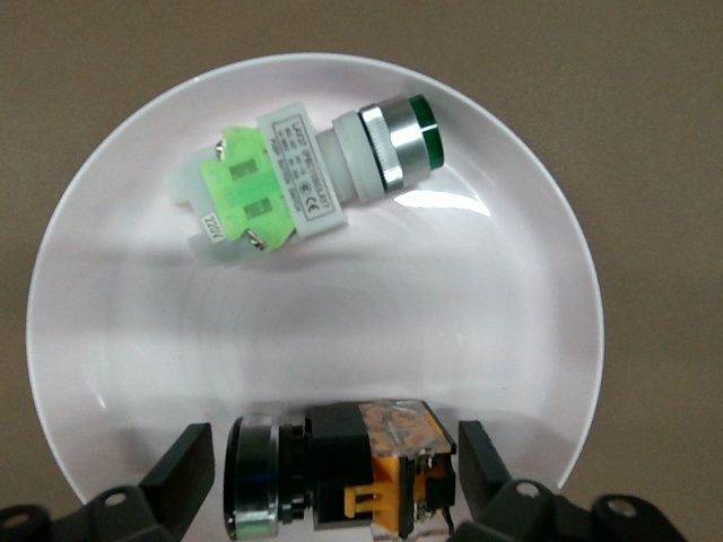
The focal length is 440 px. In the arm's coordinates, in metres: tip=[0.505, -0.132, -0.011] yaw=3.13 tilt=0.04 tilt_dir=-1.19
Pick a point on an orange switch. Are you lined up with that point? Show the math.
Orange switch: at (362, 453)
Spot straight below the gripper: (335, 431)
Error right in the picture ≈ 0.011 m
Error up in the picture ≈ 0.009 m, after correcting for the viewing angle (in raw pixels, the point is below the landing spot)
Picture right, in the arm's axes = (cos(yaw), sin(yaw)) = (cos(3.13), sin(3.13)) = (-1.000, 0.012)
Picture up, in the arm's axes = (-sin(yaw), cos(yaw)) = (-0.012, -1.000)
Move = error right × picture right + error up × picture up = 0.011 × (-1.000, 0.012) + 0.009 × (-0.012, -1.000) = (-0.011, -0.009) m
Goal = tip + move = (0.505, -0.132) + (-0.011, -0.009) = (0.494, -0.141) m
Length of the move = √((-0.011)² + (-0.009)²) = 0.014 m
Lined up (within 0.02 m)? 0.014 < 0.02, so yes
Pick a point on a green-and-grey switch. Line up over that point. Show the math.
Green-and-grey switch: at (301, 182)
Spot straight below the gripper: (335, 431)
Error right in the picture ≈ -0.005 m
Error up in the picture ≈ 0.088 m
Picture right, in the arm's axes = (cos(yaw), sin(yaw)) = (cos(3.13), sin(3.13)) = (-1.000, 0.012)
Picture up, in the arm's axes = (-sin(yaw), cos(yaw)) = (-0.012, -1.000)
Move = error right × picture right + error up × picture up = -0.005 × (-1.000, 0.012) + 0.088 × (-0.012, -1.000) = (0.004, -0.088) m
Goal = tip + move = (0.505, -0.132) + (0.004, -0.088) = (0.509, -0.220) m
Length of the move = √(0.004² + (-0.088)²) = 0.088 m
Lined up before the move (within 0.02 m)? 0.088 ≥ 0.02, so no
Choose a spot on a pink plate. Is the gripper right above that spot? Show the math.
Pink plate: at (136, 339)
Spot straight below the gripper: (335, 431)
Error right in the picture ≈ -0.069 m
Error up in the picture ≈ 0.038 m
Picture right, in the arm's axes = (cos(yaw), sin(yaw)) = (cos(3.13), sin(3.13)) = (-1.000, 0.012)
Picture up, in the arm's axes = (-sin(yaw), cos(yaw)) = (-0.012, -1.000)
Move = error right × picture right + error up × picture up = -0.069 × (-1.000, 0.012) + 0.038 × (-0.012, -1.000) = (0.069, -0.039) m
Goal = tip + move = (0.505, -0.132) + (0.069, -0.039) = (0.574, -0.171) m
Length of the move = √(0.069² + (-0.039)²) = 0.079 m
Lined up (within 0.02 m)? 0.079 ≥ 0.02, so no
